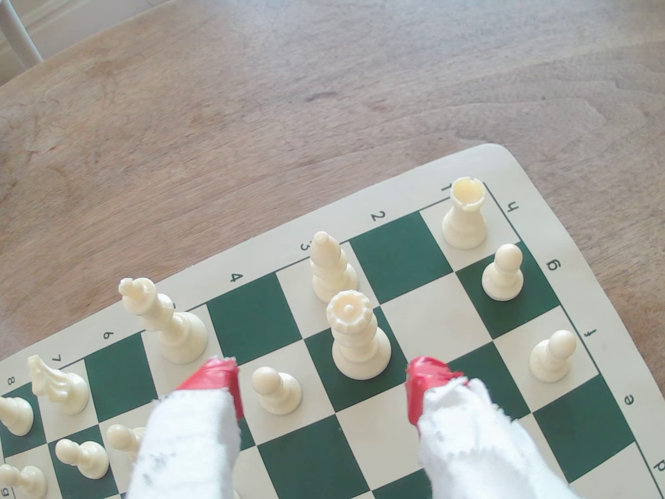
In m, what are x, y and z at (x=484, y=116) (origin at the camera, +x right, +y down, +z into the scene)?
(0.085, -0.075, 0.303)

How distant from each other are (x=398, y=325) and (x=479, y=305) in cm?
3.8

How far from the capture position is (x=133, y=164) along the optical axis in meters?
0.324

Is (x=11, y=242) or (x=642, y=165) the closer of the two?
(x=642, y=165)

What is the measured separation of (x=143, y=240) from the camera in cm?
29.4

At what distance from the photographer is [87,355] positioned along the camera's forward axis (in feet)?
0.868

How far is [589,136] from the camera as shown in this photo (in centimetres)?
28.8

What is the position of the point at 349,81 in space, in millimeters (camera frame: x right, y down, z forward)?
(10, -101, 330)

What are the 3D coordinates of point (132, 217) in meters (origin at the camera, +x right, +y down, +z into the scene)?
(-0.113, -0.019, 0.304)

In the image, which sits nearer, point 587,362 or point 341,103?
point 587,362

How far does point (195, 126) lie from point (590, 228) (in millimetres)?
232

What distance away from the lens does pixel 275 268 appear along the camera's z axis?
0.273m

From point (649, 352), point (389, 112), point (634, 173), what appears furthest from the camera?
point (389, 112)

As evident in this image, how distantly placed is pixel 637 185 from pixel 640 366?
0.104 metres

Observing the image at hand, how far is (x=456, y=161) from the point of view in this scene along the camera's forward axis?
28.9 cm

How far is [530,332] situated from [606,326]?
3.8cm

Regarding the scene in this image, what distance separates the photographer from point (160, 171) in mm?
317

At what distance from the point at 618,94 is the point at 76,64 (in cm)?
40.0

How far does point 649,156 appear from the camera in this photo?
10.88 inches

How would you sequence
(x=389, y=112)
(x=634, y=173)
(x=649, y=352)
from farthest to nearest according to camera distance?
(x=389, y=112) → (x=634, y=173) → (x=649, y=352)

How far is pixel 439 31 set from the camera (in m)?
0.344

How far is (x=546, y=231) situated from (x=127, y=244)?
21.9 centimetres

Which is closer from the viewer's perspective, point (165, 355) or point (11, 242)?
point (165, 355)
